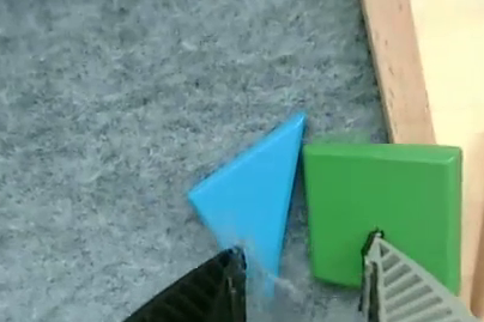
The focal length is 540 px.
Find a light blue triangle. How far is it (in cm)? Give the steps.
Pixel: (252, 194)
Endpoints: (193, 187), (289, 205)
Size in pixels = √((289 − 193)² + (205 − 187)²) = 98 px
Actual size ≈ 2.4 cm
Depth = focal length × actual size / size in pixels = 540 × 2.4 / 98 = 13.2 cm
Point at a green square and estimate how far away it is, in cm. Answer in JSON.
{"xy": [382, 207], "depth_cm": 12.2}
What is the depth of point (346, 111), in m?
0.131
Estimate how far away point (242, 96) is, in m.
0.132
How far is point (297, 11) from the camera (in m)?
0.126
